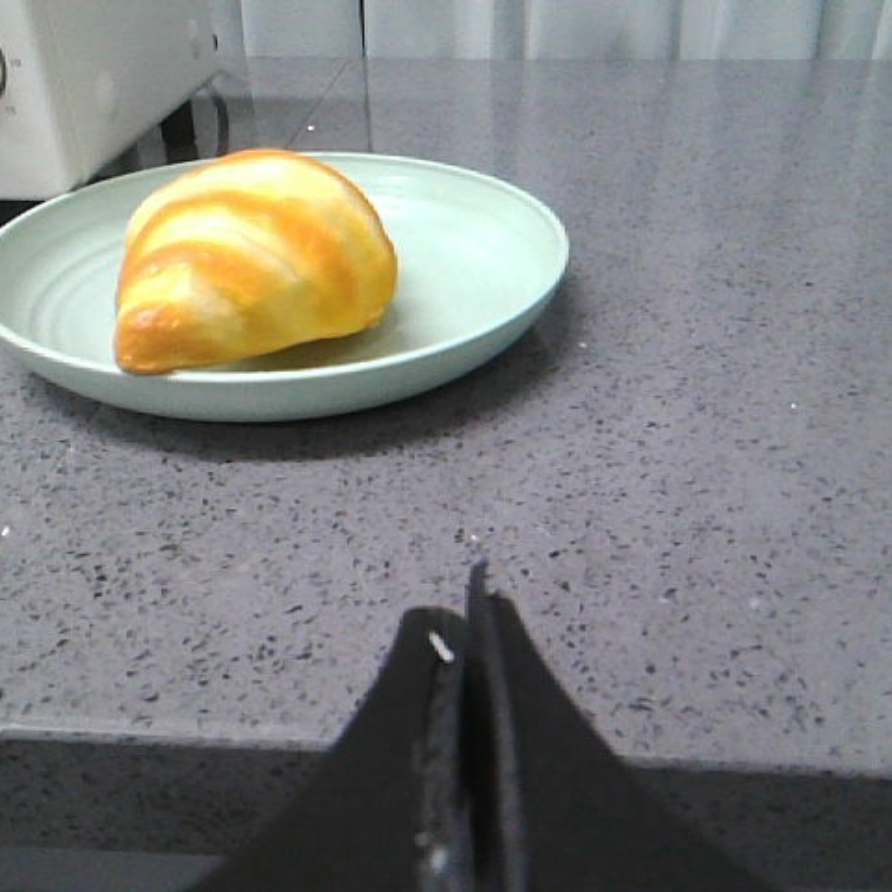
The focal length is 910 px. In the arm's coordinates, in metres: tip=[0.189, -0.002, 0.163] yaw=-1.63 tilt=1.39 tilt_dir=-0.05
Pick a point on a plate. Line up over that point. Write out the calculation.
Plate: at (487, 279)
Where the gripper would land: below the picture
Error right in the picture ≈ 0.010 m
Error up in the picture ≈ 0.231 m
Picture right, in the arm's axes = (cos(yaw), sin(yaw)) = (cos(-1.63), sin(-1.63)) = (-0.059, -0.998)
Picture up, in the arm's axes = (-sin(yaw), cos(yaw)) = (0.998, -0.059)
Move = error right × picture right + error up × picture up = 0.010 × (-0.059, -0.998) + 0.231 × (0.998, -0.059) = (0.230, -0.024) m
Target = tip + move = (0.189, -0.002) + (0.230, -0.024) = (0.419, -0.026) m
Distance to move = √(0.230² + (-0.024)²) = 0.231 m
Lined up before the move (within 0.02 m)? 0.231 ≥ 0.02, so no
